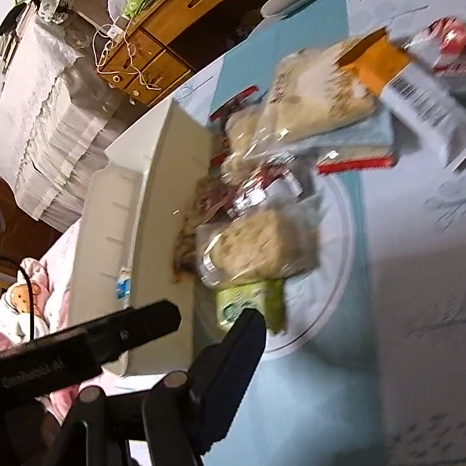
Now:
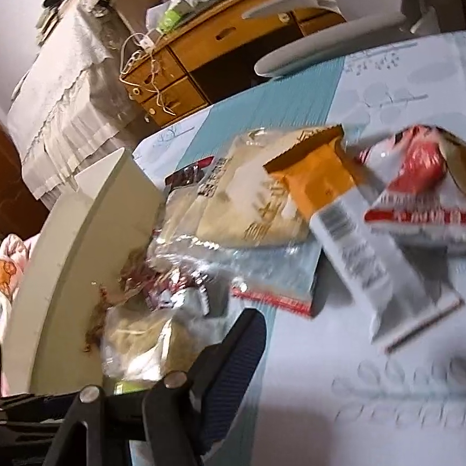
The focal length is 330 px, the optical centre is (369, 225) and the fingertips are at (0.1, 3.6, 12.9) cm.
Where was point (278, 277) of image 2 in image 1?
[363, 140]
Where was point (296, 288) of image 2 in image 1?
[381, 142]
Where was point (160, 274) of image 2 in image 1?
[239, 185]
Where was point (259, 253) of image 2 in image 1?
[337, 132]
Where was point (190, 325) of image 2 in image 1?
[287, 207]
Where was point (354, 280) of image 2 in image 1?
[425, 124]
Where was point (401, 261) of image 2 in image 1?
[454, 104]
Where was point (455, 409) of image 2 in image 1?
out of view
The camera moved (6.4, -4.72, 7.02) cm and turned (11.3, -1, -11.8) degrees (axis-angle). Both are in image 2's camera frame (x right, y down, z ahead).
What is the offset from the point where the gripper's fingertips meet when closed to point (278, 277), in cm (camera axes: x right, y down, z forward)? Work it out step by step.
In image 1: (363, 140)
Lens distortion: small
With the camera's turn undone = (363, 140) rotated by (-11.3, 1, 11.8) degrees = (379, 208)
Disparity in x = 379 - 278 = 101 px
Pixels from centre = 379 - 369 = 10 px
Depth = (focal length * move right - pixels from centre * move ahead) / disparity = (330 * 6.4 - 10 * 7.02) / 101 = (2112 - 70.2) / 101 = 2041.8 / 101 = 20.2 cm
Right of the camera: about -5.7 cm
Down from the camera: about 3.3 cm
Offset = (right, down, depth) - fingertips = (-5.7, 3.3, 20.2) - (0.1, 3.6, 12.9) = (-5.8, -0.3, 7.3) cm
Between the fingers? no
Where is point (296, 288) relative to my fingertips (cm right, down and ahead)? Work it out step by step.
In image 1: (381, 142)
Lens distortion: small
With the camera's turn undone = (381, 142) rotated by (-11.3, 1, 11.8) degrees = (396, 213)
Disparity in x = 396 - 296 = 100 px
Pixels from centre = 396 - 369 = 27 px
Depth = (focal length * move right - pixels from centre * move ahead) / disparity = (330 * 6.4 - 27 * 7.02) / 100 = (2112 - 189.54) / 100 = 1922.46 / 100 = 19.2 cm
Right of the camera: about -4.4 cm
Down from the camera: about 3.8 cm
Offset = (right, down, depth) - fingertips = (-4.4, 3.8, 19.2) - (0.1, 3.6, 12.9) = (-4.5, 0.2, 6.3) cm
Between the fingers? no
